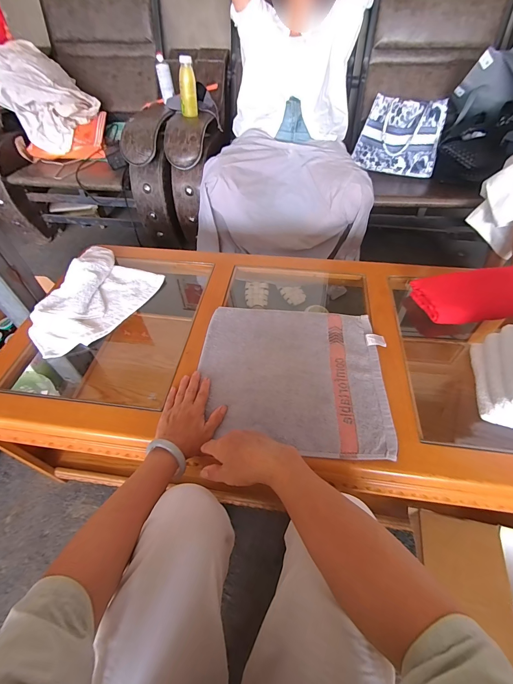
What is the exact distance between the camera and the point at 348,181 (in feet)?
3.428

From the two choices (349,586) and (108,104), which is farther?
(108,104)

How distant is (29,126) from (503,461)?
6.389 ft

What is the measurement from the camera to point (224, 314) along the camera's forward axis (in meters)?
0.705

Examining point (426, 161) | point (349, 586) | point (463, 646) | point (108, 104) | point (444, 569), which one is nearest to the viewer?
point (463, 646)

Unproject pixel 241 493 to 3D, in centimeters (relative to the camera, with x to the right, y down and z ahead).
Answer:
(-3.6, 37.1, 75.4)

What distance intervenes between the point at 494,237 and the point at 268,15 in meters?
1.160

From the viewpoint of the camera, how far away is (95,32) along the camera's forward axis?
1.354 metres

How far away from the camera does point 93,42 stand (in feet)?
4.557

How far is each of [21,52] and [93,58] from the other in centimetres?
29.9

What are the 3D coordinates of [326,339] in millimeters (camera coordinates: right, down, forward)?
(148, -5, 651)

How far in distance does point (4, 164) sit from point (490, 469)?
1.913m

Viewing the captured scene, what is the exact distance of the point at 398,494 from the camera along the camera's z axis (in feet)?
1.716

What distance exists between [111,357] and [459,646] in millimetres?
1019

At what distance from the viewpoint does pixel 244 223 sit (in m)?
1.135

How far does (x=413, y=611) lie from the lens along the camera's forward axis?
0.262 metres

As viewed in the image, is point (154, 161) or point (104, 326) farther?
point (154, 161)

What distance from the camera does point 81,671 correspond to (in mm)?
258

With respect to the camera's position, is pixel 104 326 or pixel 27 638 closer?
pixel 27 638

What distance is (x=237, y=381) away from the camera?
59.7 centimetres

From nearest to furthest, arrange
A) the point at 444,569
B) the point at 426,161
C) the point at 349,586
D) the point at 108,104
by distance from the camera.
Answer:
1. the point at 349,586
2. the point at 444,569
3. the point at 426,161
4. the point at 108,104

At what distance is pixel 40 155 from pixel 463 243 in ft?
6.588

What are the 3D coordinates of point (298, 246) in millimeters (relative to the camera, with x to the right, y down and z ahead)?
(163, -374, 1198)
